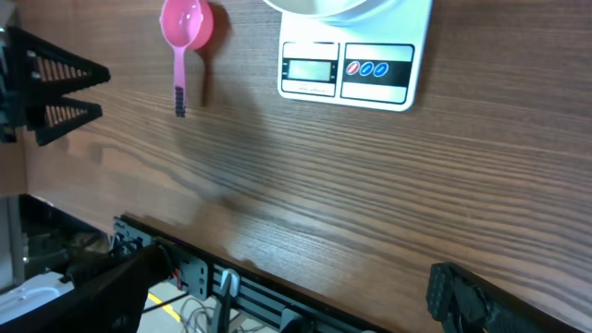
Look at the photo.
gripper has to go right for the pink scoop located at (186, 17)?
No
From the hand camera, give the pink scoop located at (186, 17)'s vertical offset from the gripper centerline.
Offset is 8.8 cm up.
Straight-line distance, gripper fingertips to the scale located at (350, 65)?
Approximately 25.9 cm.
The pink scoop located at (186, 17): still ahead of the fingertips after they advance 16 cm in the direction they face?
Yes
